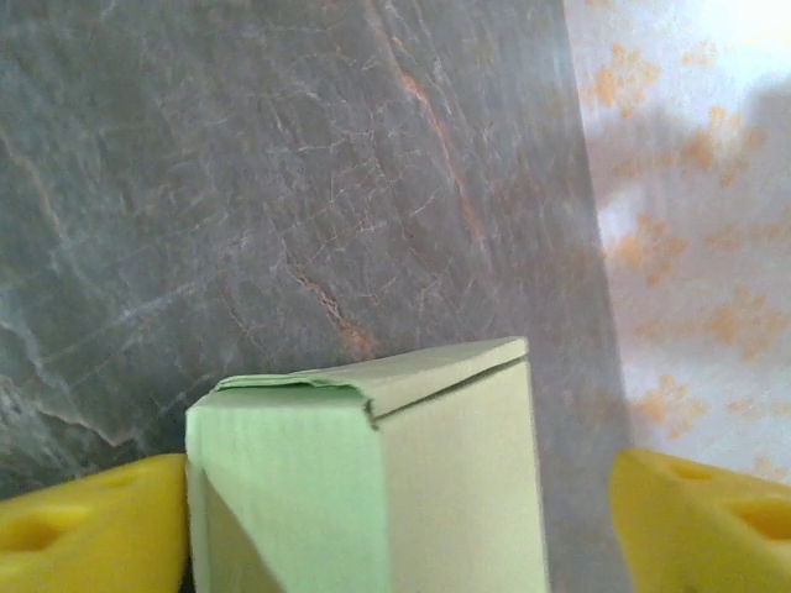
how far r the fingers from the paper box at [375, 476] ~0.7 in
